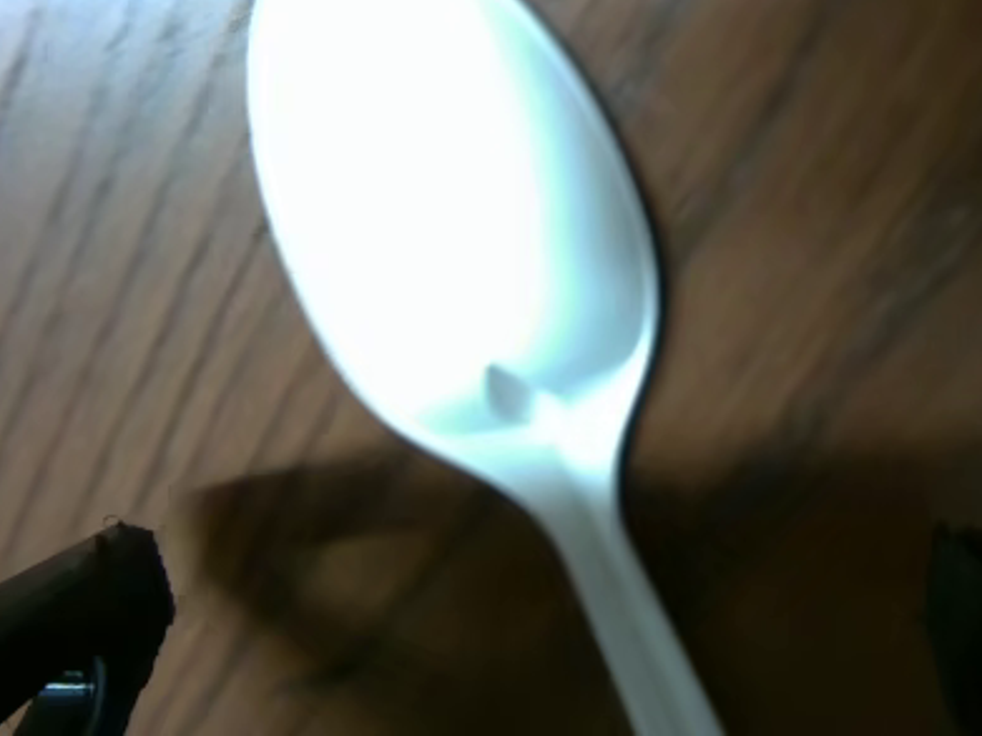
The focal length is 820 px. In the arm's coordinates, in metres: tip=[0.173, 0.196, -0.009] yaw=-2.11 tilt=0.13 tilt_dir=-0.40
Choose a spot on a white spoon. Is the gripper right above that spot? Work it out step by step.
White spoon: pixel (448, 187)
Where the gripper would land: (529, 548)
Gap right in the picture ≈ -0.008 m
Gap up in the picture ≈ 0.045 m
Picture right, in the arm's axes = (cos(yaw), sin(yaw)) = (cos(-2.11), sin(-2.11)) = (-0.513, -0.858)
Picture up, in the arm's axes = (-sin(yaw), cos(yaw)) = (0.858, -0.513)
Move = gap right * picture right + gap up * picture up = -0.008 * (-0.513, -0.858) + 0.045 * (0.858, -0.513) = (0.043, -0.016) m
Goal = tip + move = (0.173, 0.196) + (0.043, -0.016) = (0.216, 0.180) m
Length of the move = sqrt(0.043^2 + (-0.016)^2) = 0.046 m
Lined up (within 0.02 m)? 0.046 >= 0.02, so no
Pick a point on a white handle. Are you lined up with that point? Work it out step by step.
White handle: pixel (661, 689)
Where the gripper would land: (529, 548)
Gap right in the picture ≈ 0.017 m
Gap up in the picture ≈ -0.021 m
Picture right, in the arm's axes = (cos(yaw), sin(yaw)) = (cos(-2.11), sin(-2.11)) = (-0.513, -0.858)
Picture up, in the arm's axes = (-sin(yaw), cos(yaw)) = (0.858, -0.513)
Move = gap right * picture right + gap up * picture up = 0.017 * (-0.513, -0.858) + (-0.021) * (0.858, -0.513) = (-0.027, -0.004) m
Goal = tip + move = (0.173, 0.196) + (-0.027, -0.004) = (0.146, 0.192) m
Length of the move = sqrt((-0.027)^2 + (-0.004)^2) = 0.027 m
Lined up (within 0.02 m)? 0.027 >= 0.02, so no
